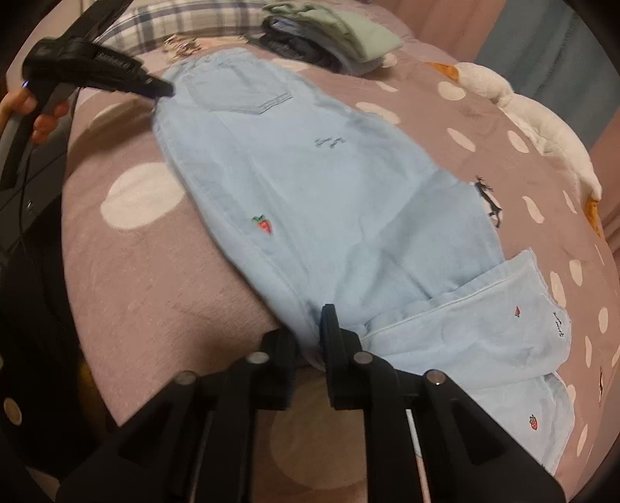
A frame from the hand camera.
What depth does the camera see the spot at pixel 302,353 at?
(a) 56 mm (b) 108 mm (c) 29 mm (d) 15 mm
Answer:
(b)
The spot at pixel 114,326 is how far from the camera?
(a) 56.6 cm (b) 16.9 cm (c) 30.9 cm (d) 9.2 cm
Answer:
(d)
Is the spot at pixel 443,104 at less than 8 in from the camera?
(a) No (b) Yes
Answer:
(a)
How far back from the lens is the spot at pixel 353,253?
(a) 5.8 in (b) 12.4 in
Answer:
(a)
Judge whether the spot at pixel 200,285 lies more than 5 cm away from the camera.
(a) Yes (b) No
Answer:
(a)
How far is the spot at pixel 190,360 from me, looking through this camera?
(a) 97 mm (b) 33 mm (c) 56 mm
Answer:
(a)
